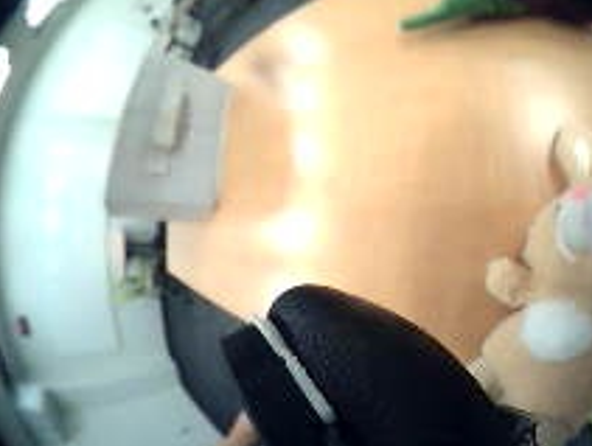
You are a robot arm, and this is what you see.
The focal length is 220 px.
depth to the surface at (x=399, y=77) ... 6.0 inches
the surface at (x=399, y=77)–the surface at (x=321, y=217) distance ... 5.8 inches
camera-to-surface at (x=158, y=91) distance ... 8.9 inches
